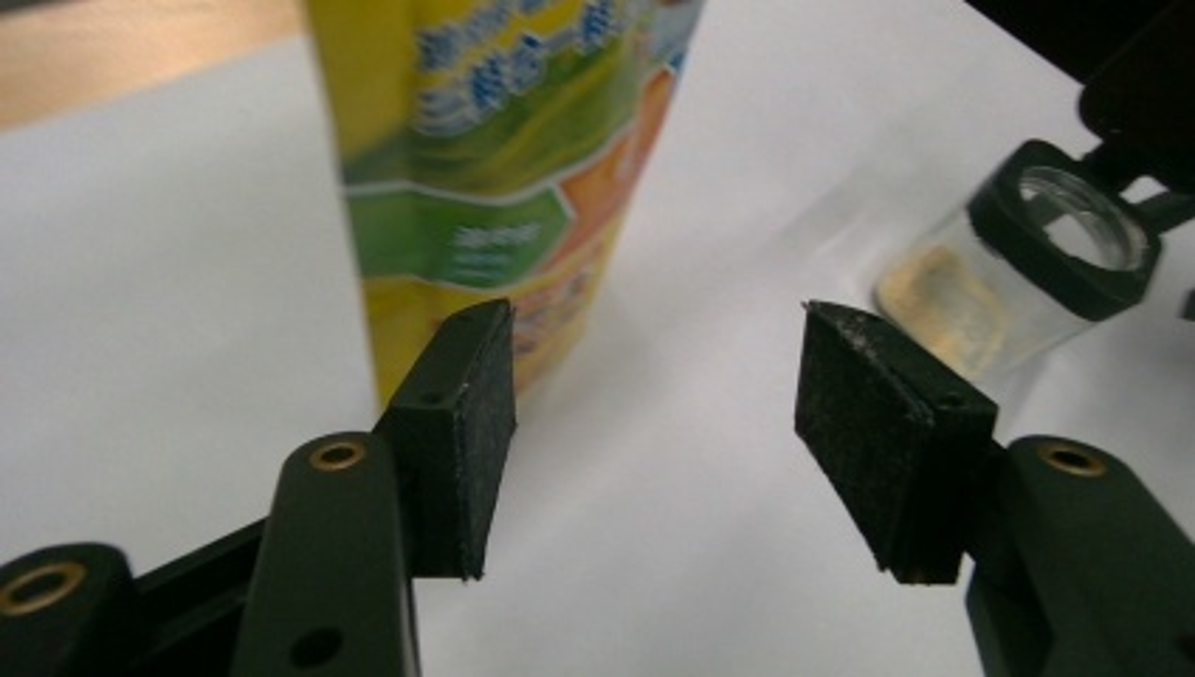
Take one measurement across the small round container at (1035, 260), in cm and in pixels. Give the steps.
Real size ≈ 6.9 cm
Edges: (961, 209), (1076, 334)
Apparent size = sqrt((1076 - 961)^2 + (334 - 209)^2) = 170 px
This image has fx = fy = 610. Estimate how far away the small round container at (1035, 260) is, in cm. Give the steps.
Depth = focal length * real size / apparent size = 610 * 6.9 / 170 = 24.8 cm
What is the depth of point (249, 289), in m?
0.230
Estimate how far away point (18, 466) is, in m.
0.184
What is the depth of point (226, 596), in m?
0.066
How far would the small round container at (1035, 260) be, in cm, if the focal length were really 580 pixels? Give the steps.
Depth = focal length * real size / apparent size = 580 * 6.9 / 170 = 23.5 cm
